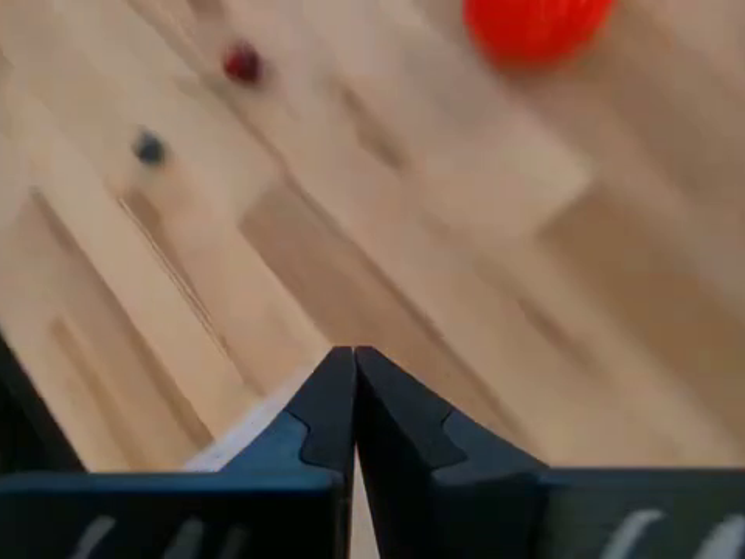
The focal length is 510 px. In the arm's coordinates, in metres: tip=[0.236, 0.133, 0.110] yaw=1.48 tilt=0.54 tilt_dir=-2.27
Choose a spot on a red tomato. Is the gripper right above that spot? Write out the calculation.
Red tomato: at (530, 31)
Where the gripper would land: (461, 309)
Offset right in the picture ≈ 0.027 m
Offset up in the picture ≈ 0.103 m
Picture right, in the arm's axes = (cos(yaw), sin(yaw)) = (cos(1.48), sin(1.48)) = (0.091, 0.996)
Picture up, in the arm's axes = (-sin(yaw), cos(yaw)) = (-0.996, 0.091)
Move = offset right · picture right + offset up · picture up = 0.027 · (0.091, 0.996) + 0.103 · (-0.996, 0.091) = (-0.100, 0.036) m
Target = tip + move = (0.236, 0.133) + (-0.100, 0.036) = (0.136, 0.169) m
Length of the move = √((-0.100)² + 0.036²) = 0.106 m
Lined up (within 0.02 m)? 0.106 ≥ 0.02, so no
